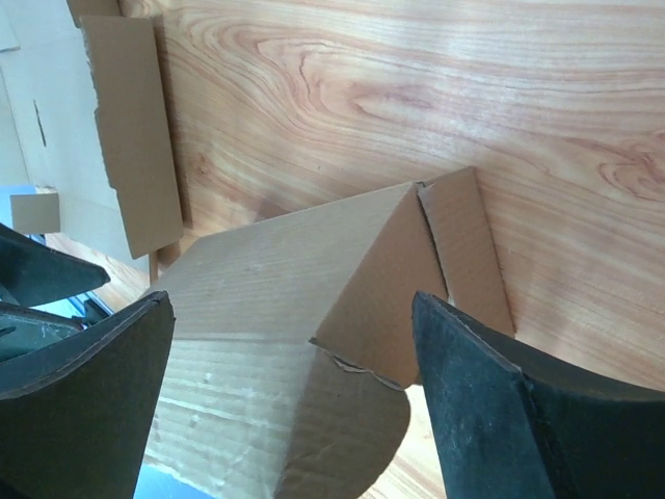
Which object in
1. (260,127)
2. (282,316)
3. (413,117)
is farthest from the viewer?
(260,127)

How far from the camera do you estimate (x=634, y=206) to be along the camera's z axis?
0.622 feet

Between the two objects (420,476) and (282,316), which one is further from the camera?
(420,476)

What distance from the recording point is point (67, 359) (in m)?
0.083

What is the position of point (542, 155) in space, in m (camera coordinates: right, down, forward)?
(0.092, -0.041, 0.204)

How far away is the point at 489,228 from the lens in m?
0.229

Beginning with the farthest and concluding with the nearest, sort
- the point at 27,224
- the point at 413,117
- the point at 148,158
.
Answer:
the point at 27,224
the point at 148,158
the point at 413,117

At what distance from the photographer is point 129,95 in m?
0.318

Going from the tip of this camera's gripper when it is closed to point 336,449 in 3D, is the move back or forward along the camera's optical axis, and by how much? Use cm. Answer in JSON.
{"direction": "back", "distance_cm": 2.2}

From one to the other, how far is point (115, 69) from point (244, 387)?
0.876ft

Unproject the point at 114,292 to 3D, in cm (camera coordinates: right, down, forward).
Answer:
(-28.7, 5.7, 56.3)

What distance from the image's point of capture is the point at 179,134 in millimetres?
366

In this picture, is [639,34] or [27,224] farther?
[27,224]

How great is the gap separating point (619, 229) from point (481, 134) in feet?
0.231

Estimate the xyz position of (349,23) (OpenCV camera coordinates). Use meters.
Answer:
(0.009, -0.121, 0.239)

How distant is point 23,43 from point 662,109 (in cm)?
61.9

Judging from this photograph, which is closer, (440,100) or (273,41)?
(440,100)

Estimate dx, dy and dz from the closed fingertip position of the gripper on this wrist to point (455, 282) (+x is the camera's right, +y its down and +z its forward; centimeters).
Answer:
(7.3, -0.3, 5.3)

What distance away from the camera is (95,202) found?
512 mm

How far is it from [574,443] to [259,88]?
0.279 meters

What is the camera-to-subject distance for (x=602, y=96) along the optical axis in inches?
7.25

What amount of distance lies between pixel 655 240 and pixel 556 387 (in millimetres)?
153

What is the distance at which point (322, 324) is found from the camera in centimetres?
14.6

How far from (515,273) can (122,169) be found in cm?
27.3

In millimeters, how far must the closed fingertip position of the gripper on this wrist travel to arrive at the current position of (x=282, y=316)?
17

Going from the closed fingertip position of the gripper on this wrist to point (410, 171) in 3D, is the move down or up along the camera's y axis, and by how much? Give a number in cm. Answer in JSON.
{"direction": "up", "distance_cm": 6.0}

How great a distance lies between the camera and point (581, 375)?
8.1cm
